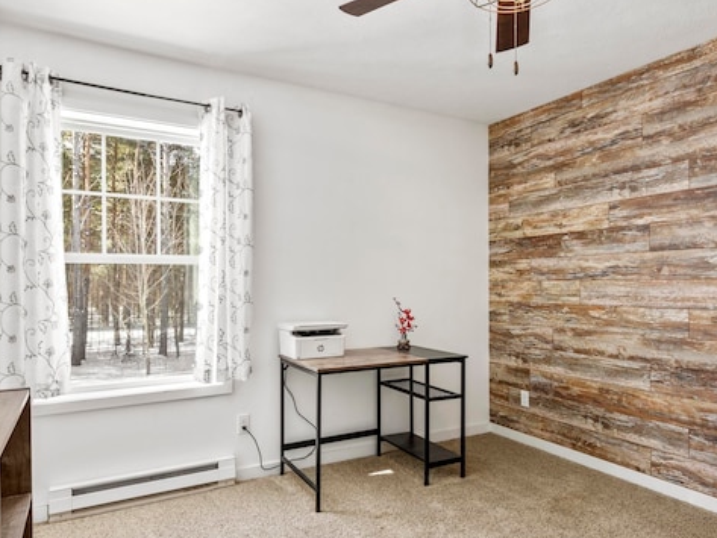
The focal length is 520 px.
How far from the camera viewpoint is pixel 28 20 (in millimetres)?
2684

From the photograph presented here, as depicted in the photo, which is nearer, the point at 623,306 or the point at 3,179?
the point at 3,179

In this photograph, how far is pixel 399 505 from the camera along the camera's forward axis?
2808mm

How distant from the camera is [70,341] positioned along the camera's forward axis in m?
2.87

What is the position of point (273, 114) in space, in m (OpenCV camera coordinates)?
(-0.54, -0.99, 3.39)

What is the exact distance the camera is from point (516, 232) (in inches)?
157

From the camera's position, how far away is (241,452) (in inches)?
126

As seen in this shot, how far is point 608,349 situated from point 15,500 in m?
3.12

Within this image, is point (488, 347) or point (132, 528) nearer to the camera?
point (132, 528)

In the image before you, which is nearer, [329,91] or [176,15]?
[176,15]

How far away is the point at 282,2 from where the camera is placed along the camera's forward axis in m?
2.49

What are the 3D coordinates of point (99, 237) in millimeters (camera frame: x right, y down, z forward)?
(-1470, -177, 2979)

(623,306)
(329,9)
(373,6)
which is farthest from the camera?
(623,306)

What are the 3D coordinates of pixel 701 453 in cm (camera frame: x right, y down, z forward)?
(185, 100, 275)

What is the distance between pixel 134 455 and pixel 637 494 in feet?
9.44

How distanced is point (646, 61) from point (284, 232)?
7.86 ft

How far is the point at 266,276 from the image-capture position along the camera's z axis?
3327 millimetres

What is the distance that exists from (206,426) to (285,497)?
0.64 metres

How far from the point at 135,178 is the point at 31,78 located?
69cm

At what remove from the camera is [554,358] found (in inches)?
142

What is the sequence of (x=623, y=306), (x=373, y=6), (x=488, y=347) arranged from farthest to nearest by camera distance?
(x=488, y=347), (x=623, y=306), (x=373, y=6)

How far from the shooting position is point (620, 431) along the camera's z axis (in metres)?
3.16

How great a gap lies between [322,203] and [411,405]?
150 cm
